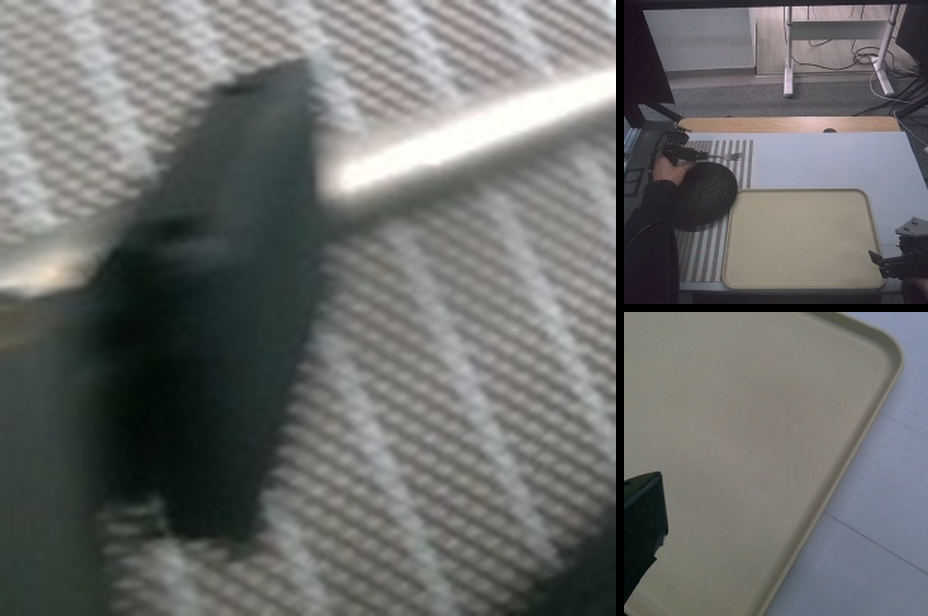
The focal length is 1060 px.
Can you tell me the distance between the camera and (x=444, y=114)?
0.125m

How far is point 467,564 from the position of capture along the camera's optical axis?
115 mm

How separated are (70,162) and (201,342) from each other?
5.4cm

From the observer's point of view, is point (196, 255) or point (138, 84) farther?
point (138, 84)

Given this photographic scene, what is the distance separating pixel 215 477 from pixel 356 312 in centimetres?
4.2

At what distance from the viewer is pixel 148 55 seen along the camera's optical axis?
0.129 m

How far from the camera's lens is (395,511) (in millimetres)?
117

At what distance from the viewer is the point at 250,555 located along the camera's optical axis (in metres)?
0.117

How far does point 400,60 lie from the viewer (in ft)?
0.417

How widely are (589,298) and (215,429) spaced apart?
55 mm

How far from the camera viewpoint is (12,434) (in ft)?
0.235

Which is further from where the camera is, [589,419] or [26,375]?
[589,419]

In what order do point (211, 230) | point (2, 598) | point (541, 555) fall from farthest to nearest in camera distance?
point (541, 555), point (211, 230), point (2, 598)

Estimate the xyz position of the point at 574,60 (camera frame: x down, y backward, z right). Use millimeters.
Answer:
(-31, -125, 33)

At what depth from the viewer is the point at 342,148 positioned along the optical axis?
0.125 meters

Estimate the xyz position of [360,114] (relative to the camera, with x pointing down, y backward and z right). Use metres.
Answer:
(-0.023, -0.126, 0.007)

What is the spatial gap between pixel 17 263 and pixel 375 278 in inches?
1.54

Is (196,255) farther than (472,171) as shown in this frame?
No

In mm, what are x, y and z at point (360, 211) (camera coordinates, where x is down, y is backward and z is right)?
(-11, -124, 6)

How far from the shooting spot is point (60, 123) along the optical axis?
0.128m

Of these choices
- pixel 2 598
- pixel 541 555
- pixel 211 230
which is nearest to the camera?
pixel 2 598

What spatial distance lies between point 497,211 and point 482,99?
14 mm
